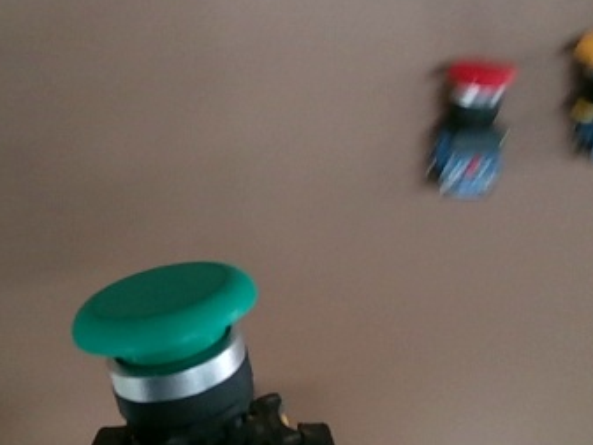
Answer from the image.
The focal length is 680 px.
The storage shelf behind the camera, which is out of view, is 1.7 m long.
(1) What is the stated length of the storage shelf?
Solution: 1.7 m
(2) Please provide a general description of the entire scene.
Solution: A green mushroom-head push button with a silver ring and a black base is close to the camera at the lower left. A blurry red-topped push button with blue parts lies at the upper right, and a partly visible item with yellow and blue parts is at the right edge. All are seen against a plain brownish surface.
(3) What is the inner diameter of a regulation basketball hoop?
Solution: 18 inches (about 46 cm)
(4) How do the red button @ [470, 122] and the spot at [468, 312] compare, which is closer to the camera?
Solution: the red button @ [470, 122]
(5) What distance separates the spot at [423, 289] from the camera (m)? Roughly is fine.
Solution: 0.48 meters
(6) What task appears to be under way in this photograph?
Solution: Possibly handling or picking up push buttons
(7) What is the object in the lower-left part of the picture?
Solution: It is a green mushroom-head push button with a silver ring and a black base.
